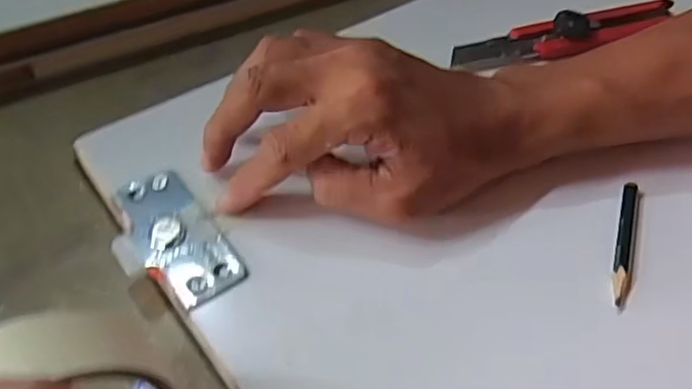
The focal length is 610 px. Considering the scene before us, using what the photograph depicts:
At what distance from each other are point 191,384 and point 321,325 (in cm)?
6.1

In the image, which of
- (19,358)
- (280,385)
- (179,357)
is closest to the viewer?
(19,358)

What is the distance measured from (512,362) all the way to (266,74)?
0.554 ft

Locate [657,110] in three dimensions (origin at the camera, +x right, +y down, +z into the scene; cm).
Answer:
(15.5, -4.2, 30.2)

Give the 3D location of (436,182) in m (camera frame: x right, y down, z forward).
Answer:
(0.041, -0.005, 0.278)

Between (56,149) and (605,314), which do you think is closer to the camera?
(605,314)

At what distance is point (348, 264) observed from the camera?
0.925 feet

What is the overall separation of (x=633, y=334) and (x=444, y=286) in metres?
0.090

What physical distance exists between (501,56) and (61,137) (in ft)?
0.882

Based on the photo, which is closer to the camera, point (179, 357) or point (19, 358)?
point (19, 358)

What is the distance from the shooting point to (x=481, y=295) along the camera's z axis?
0.925 ft

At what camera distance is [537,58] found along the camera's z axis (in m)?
0.382

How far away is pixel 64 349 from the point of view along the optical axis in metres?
0.178

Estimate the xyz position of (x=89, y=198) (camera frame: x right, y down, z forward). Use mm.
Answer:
(-136, 2, 321)

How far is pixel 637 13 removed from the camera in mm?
407

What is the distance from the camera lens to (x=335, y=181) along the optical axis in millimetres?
277

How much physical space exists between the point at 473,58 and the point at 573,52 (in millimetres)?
64

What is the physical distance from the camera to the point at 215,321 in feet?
0.844

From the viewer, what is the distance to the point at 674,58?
304 mm

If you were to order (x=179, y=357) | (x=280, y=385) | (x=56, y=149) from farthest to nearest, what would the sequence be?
(x=56, y=149) → (x=179, y=357) → (x=280, y=385)

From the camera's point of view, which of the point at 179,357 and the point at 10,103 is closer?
the point at 179,357

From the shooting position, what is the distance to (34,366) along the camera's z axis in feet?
0.551

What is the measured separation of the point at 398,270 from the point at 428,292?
17 millimetres
